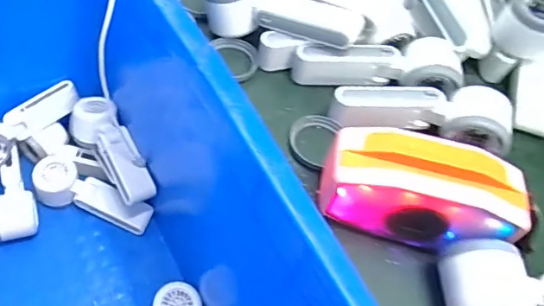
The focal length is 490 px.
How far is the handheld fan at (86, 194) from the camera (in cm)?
67.7
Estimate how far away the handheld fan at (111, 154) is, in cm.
65.9
